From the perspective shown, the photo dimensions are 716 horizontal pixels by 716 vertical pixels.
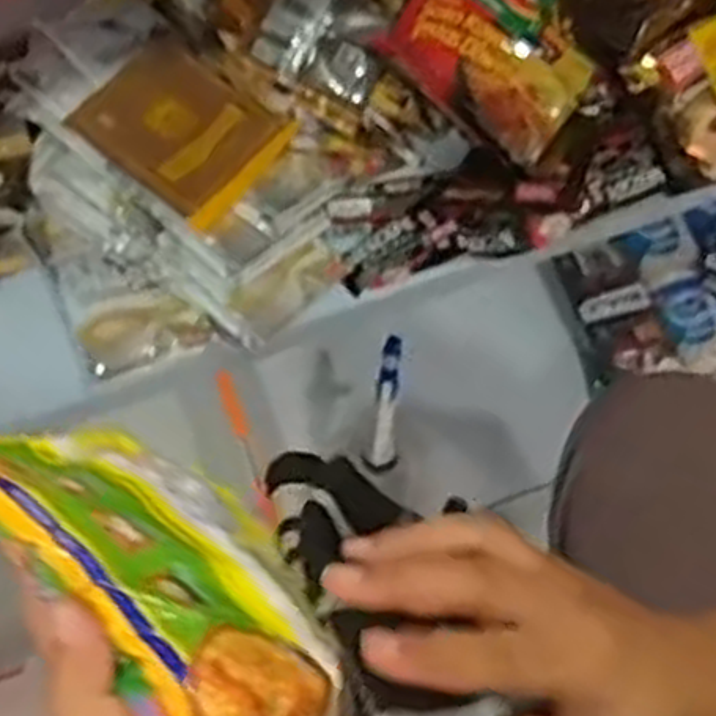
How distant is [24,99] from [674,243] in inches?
26.65

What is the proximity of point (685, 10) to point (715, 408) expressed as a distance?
0.865ft

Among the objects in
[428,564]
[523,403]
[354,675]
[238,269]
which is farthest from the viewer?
[523,403]

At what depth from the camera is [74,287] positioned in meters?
0.747

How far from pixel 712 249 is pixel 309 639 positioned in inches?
36.05

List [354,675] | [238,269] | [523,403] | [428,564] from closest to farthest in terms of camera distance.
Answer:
[354,675], [428,564], [238,269], [523,403]

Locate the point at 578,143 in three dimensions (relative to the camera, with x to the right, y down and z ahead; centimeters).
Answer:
(14.6, -14.2, 76.3)

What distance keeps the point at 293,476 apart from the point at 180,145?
0.374 meters

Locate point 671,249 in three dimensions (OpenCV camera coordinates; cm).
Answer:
(31.5, -10.9, 116.4)

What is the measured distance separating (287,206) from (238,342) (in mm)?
92

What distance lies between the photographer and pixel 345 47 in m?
0.723

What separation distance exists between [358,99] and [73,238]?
0.211m

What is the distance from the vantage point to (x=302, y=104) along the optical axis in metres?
0.727

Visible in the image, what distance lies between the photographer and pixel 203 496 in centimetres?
38.3

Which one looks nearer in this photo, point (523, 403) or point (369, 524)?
point (369, 524)

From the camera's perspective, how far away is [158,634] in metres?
0.312

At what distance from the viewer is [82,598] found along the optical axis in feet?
1.035

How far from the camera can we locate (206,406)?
108.3 centimetres

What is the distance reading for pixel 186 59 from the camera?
0.742 meters

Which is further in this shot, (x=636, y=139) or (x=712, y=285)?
(x=712, y=285)

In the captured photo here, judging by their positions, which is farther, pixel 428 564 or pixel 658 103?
pixel 658 103

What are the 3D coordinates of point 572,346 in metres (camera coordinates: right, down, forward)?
(0.210, -0.011, 1.133)

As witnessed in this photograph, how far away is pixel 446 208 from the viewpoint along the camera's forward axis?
2.442ft
